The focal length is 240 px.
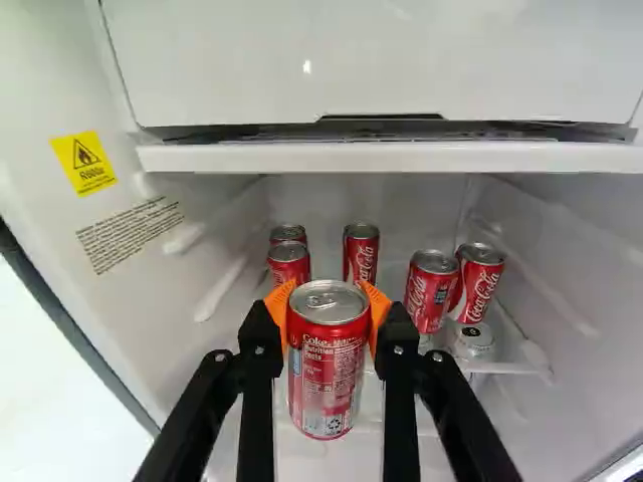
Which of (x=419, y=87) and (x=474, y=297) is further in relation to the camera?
(x=474, y=297)

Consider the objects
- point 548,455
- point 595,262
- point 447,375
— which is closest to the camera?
point 447,375

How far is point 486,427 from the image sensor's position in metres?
0.090

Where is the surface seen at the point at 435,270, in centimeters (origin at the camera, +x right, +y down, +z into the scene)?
(12.9, 2.3, 29.5)

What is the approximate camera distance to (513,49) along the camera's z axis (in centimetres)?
12.8

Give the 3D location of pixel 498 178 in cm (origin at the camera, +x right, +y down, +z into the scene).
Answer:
(26.1, -11.5, 36.8)

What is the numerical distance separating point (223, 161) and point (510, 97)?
0.610 ft

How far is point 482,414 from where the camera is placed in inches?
3.76

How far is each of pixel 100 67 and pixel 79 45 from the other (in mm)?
14

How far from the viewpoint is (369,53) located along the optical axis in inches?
5.22

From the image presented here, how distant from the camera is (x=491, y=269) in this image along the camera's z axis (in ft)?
0.938

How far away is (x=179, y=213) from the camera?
0.218 meters

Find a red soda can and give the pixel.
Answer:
[329, 356]

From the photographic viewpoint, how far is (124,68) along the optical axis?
141 millimetres

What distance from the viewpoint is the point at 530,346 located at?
29.1 centimetres

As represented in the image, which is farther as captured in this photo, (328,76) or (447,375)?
(328,76)

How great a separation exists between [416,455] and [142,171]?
0.773ft

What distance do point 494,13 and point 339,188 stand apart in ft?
1.157
